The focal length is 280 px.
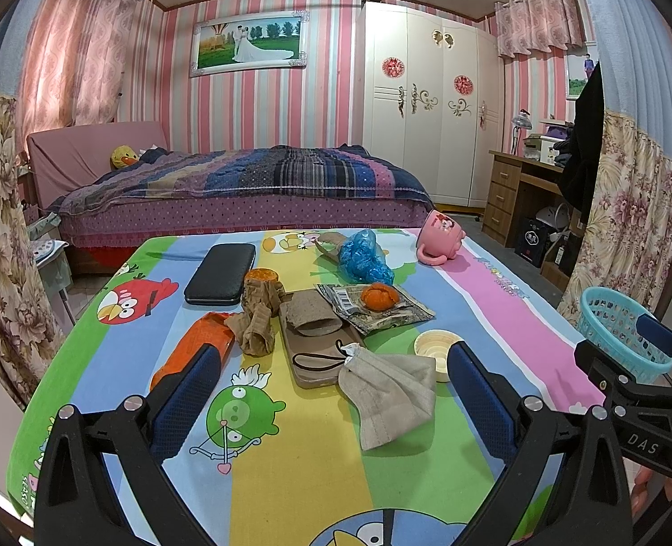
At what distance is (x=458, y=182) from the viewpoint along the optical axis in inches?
100.48

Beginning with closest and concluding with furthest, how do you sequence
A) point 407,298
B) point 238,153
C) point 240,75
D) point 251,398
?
1. point 251,398
2. point 407,298
3. point 238,153
4. point 240,75

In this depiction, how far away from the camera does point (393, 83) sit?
2.06 meters

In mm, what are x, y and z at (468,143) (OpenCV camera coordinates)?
(1350, -1311, 2366)

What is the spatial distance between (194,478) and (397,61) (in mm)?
2850

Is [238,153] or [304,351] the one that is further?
[238,153]

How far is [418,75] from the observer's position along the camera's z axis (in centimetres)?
203.1

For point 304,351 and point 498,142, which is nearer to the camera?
point 304,351

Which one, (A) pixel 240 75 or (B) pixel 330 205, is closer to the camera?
(B) pixel 330 205

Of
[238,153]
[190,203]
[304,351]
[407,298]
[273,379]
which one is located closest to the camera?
[273,379]

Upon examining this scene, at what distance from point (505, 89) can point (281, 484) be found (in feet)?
11.35

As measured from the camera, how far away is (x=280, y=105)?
2.57 metres

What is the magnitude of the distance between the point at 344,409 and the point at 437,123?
108.23 inches

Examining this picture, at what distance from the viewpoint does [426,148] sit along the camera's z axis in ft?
7.79

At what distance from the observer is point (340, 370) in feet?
0.74

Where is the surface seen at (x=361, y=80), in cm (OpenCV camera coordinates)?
(25.8, -192.2, 227.6)

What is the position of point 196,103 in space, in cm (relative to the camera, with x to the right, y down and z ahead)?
(-156.3, -190.3, 239.8)

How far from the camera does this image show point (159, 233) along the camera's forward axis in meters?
1.11

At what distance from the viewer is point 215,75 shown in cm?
227.5

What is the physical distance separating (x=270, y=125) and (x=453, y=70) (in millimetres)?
2029

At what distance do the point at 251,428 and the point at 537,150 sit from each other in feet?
8.58

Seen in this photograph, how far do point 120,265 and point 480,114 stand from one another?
3272 millimetres

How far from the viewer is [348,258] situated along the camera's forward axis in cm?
39.1
